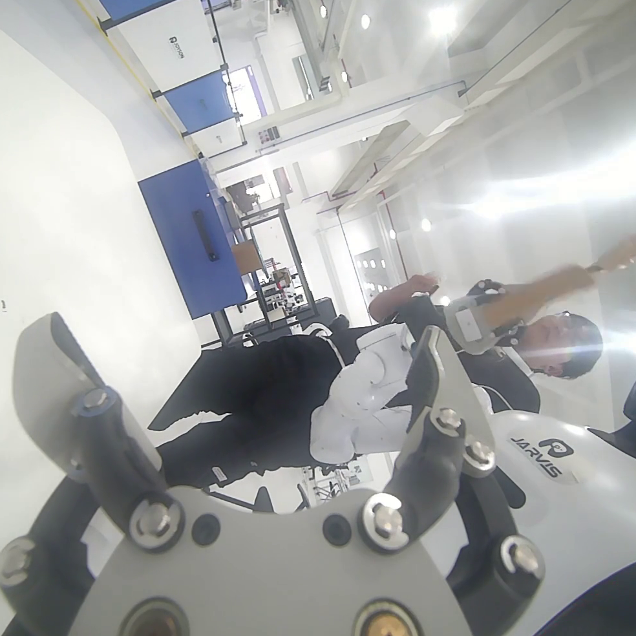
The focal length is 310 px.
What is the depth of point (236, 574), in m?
0.050
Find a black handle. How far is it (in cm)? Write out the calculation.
Location: (197, 215)
Endpoints: (196, 210), (214, 261)
Size in pixels = √((214 - 196)² + (261 - 210)²) = 54 px
Physical size ≈ 14.2 cm
Distance = focal length × physical size / size in pixels = 310 × 14.2 / 54 = 81.5 cm
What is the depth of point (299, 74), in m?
6.060
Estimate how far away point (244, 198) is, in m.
7.115
